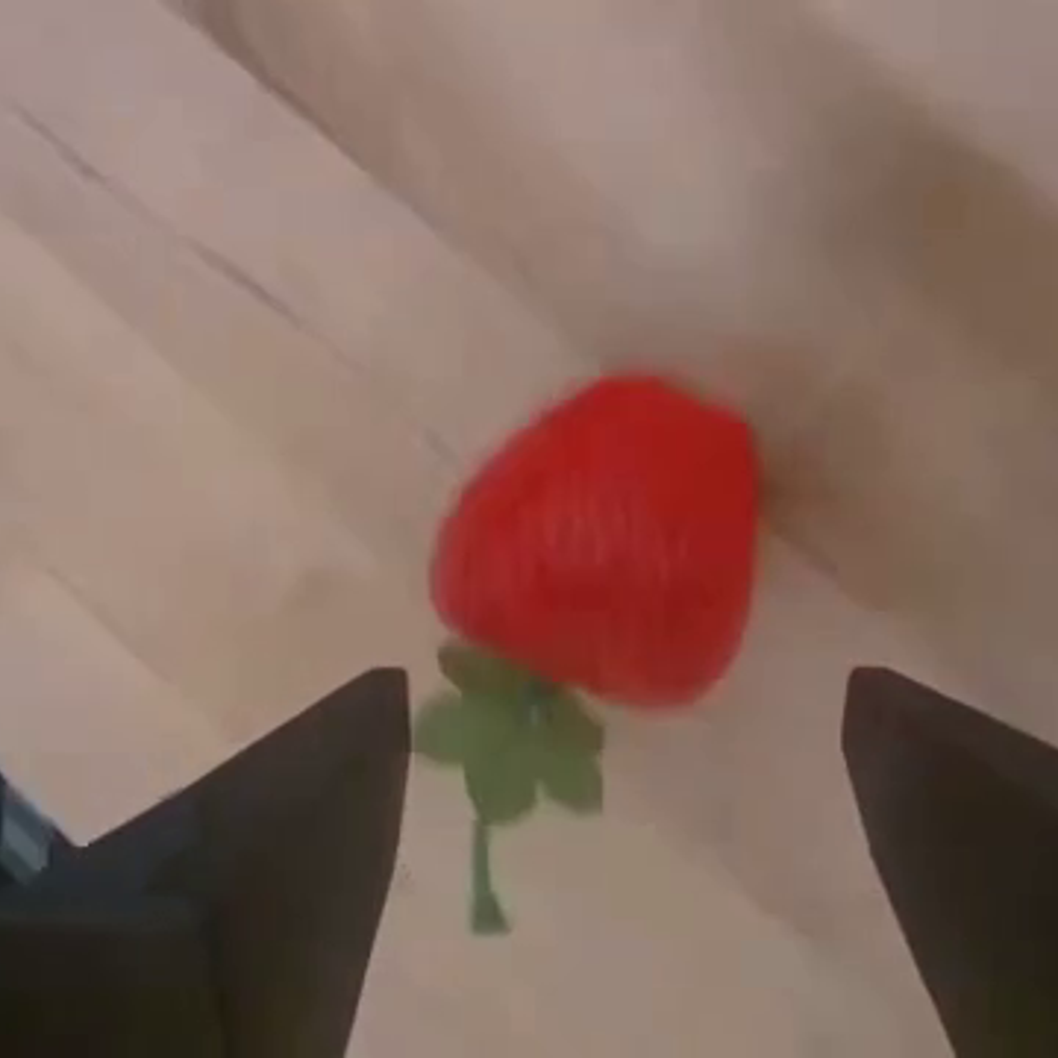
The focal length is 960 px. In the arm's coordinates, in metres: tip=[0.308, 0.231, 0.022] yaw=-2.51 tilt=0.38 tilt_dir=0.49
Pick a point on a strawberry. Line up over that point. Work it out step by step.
Strawberry: pixel (598, 542)
Going straight down, the gripper lands at: (651, 684)
Offset right in the image ≈ -0.008 m
Offset up in the image ≈ 0.017 m
Image right, in the arm's axes = (cos(yaw), sin(yaw)) = (cos(-2.51), sin(-2.51)) = (-0.807, -0.590)
Image up, in the arm's axes = (-sin(yaw), cos(yaw)) = (0.590, -0.807)
Move = offset right × image right + offset up × image up = -0.008 × (-0.807, -0.590) + 0.017 × (0.590, -0.807) = (0.016, -0.009) m
Target = tip + move = (0.308, 0.231) + (0.016, -0.009) = (0.324, 0.222) m
Length of the move = √(0.016² + (-0.009)²) = 0.018 m
Already lined up (within 0.02 m)? 0.018 < 0.02, so yes
